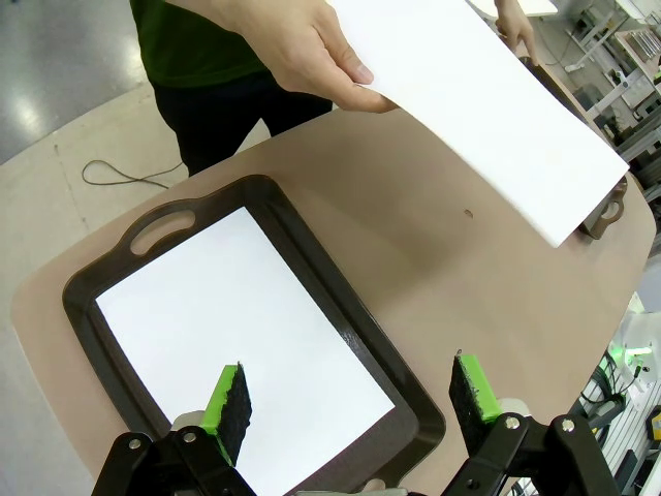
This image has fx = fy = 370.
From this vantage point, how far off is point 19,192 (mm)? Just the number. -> 1155
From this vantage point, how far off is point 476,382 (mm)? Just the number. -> 125
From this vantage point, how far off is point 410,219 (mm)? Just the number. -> 501
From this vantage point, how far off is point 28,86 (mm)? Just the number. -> 1291
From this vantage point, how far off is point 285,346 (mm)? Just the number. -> 401
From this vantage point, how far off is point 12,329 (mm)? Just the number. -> 1014
